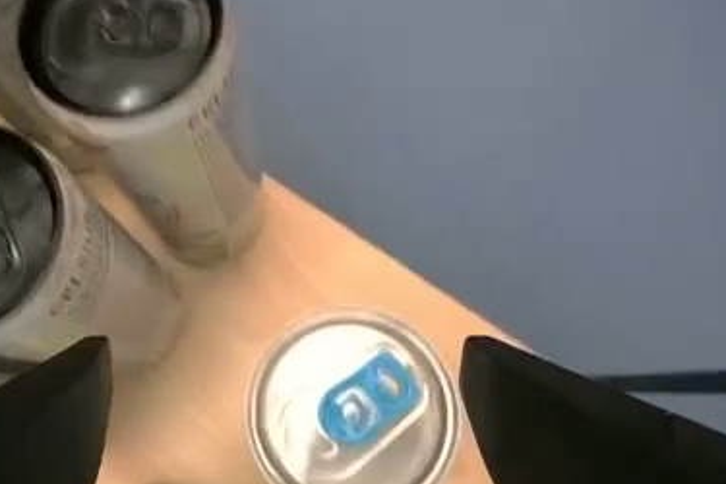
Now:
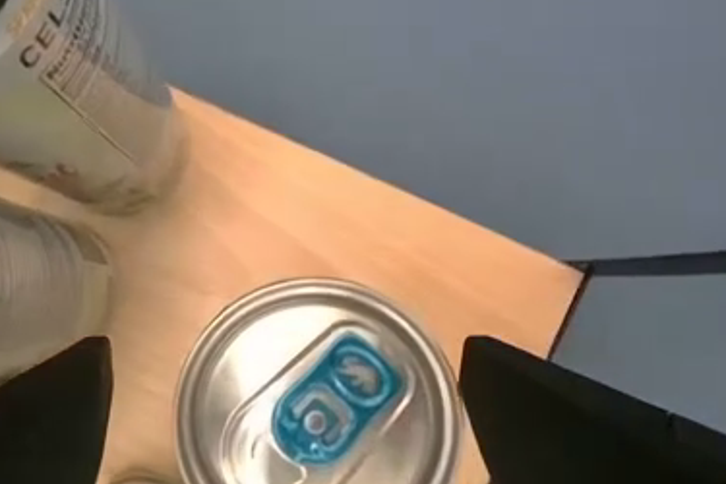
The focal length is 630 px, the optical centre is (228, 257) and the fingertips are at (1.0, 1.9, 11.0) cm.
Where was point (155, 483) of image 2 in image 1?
out of view
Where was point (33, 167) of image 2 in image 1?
[158, 204]
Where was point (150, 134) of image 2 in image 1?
[242, 202]
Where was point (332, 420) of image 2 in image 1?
[363, 412]
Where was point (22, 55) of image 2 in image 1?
[190, 120]
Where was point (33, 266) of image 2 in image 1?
[142, 278]
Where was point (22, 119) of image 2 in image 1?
[169, 165]
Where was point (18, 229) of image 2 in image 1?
[133, 248]
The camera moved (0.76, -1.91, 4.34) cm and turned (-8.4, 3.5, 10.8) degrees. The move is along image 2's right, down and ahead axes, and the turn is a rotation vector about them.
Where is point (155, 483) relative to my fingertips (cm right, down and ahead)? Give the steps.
In image 1: out of view, so can't triangulate
Depth ≈ 26.3 cm
Right of the camera = (x - centre x) · depth / focal length = (155 - 228) · 26.3 / 630 = -3.0 cm
Down from the camera = (y - centre y) · depth / focal length = (483 - 257) · 26.3 / 630 = 9.4 cm
Offset = (right, down, depth) - fingertips = (-3.0, 9.4, 26.3) - (1.0, 1.9, 11.0) = (-4.0, 7.5, 15.3) cm
Between the fingers? no
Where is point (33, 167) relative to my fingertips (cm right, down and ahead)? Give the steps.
In image 1: (158, 204)
Lens distortion: small
Without the rotation = (158, 204) rotated by (8.4, -3.5, -10.8) degrees = (99, 127)
Shift in x = 99 - 33 = 66 px
Pixels from centre = 99 - 228 = -129 px
Depth = (focal length · move right - pixels from centre · move ahead) / shift = (630 · 0.76 - (-129) · 4.34) / 66 = (478.8 - (-559.86)) / 66 = 1038.66 / 66 = 15.7 cm
Right of the camera = (x - centre x) · depth / focal length = (33 - 228) · 15.7 / 630 = -4.9 cm
Down from the camera = (y - centre y) · depth / focal length = (167 - 257) · 15.7 / 630 = -2.2 cm
Offset = (right, down, depth) - fingertips = (-4.9, -2.2, 15.7) - (1.0, 1.9, 11.0) = (-5.9, -4.1, 4.7) cm
Between the fingers? no
